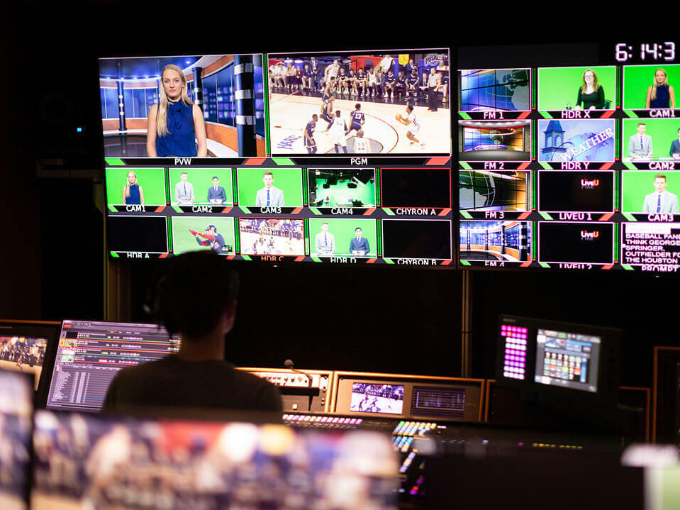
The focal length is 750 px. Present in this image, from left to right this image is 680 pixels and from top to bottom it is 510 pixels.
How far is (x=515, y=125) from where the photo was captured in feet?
11.1

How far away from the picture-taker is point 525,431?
2.49 meters

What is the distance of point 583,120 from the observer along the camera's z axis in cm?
331

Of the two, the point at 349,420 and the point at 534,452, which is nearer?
the point at 534,452

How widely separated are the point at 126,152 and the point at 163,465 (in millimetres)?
2898

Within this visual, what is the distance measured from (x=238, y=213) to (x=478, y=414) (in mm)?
1508

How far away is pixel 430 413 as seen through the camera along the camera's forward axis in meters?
3.02

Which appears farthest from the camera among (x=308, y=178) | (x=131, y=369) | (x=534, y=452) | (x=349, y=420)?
(x=308, y=178)

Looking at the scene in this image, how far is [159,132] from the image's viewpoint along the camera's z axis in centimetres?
370

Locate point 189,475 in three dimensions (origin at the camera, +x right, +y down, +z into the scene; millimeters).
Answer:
(-214, 314, 1072)

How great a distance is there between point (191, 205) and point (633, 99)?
2.10m

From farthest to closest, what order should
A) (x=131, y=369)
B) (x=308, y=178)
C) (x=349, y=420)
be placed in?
(x=308, y=178), (x=349, y=420), (x=131, y=369)

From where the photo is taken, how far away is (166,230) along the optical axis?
12.3 ft

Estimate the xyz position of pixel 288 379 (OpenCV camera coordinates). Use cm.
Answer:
(-22, 53, 320)

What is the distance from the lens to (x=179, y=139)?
368cm

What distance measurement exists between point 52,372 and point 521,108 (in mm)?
2318

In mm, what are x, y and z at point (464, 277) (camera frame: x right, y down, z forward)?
(614, 112, 3696)

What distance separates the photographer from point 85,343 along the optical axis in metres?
3.10

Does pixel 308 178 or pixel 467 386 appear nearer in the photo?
pixel 467 386

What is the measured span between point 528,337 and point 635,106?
123 cm

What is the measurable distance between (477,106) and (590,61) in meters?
0.52

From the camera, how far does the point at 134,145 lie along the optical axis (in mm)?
3738

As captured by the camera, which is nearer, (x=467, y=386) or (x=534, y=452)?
(x=534, y=452)
